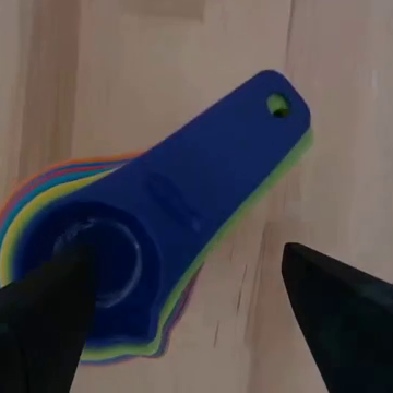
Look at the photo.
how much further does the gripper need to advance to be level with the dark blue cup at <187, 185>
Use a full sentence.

In the gripper's forward direction, the gap from the tips to the dark blue cup at <187, 185> measures 0.021 meters.

